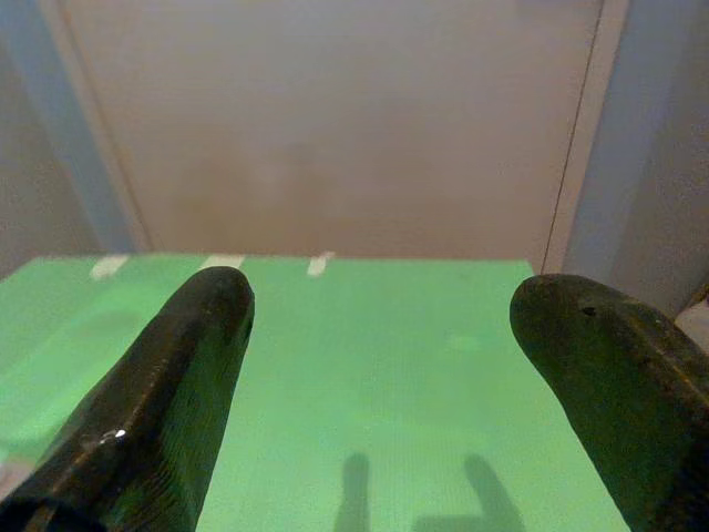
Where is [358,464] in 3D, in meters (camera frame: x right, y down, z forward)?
(0.003, 0.126, 0.275)

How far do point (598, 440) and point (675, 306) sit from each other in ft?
3.348

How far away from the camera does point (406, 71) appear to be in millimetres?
738

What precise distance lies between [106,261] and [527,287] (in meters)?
0.513

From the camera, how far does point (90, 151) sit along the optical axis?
2.919 feet

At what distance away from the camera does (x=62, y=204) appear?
0.897 meters

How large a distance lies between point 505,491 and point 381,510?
74 millimetres

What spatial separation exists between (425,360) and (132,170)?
0.784 meters

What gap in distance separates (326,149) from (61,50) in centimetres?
50.8

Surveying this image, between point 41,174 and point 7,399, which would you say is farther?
point 41,174

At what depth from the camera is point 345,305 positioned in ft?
1.398

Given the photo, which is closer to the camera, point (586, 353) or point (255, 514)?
point (586, 353)

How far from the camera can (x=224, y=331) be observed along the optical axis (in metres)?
0.082

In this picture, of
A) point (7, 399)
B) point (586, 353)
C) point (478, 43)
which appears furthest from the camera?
point (478, 43)

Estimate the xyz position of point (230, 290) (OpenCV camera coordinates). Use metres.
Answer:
(-0.025, 0.006, 0.090)

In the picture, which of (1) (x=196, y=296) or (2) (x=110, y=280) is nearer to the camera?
(1) (x=196, y=296)

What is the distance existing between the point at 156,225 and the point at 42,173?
223mm

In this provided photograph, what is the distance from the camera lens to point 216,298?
0.084m

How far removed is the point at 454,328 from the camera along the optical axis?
395 millimetres

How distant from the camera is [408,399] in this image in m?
0.322

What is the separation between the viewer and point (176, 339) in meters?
0.069

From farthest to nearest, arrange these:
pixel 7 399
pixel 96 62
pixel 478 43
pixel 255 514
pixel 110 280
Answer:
pixel 96 62
pixel 478 43
pixel 110 280
pixel 7 399
pixel 255 514

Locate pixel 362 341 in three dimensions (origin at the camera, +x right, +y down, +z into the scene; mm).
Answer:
(7, 69, 380)
